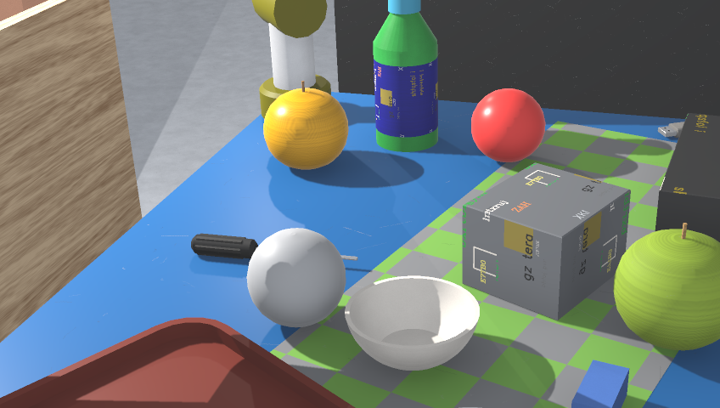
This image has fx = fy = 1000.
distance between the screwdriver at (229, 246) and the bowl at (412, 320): 0.171 m
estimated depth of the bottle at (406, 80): 0.915 m
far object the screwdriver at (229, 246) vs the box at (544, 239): the screwdriver
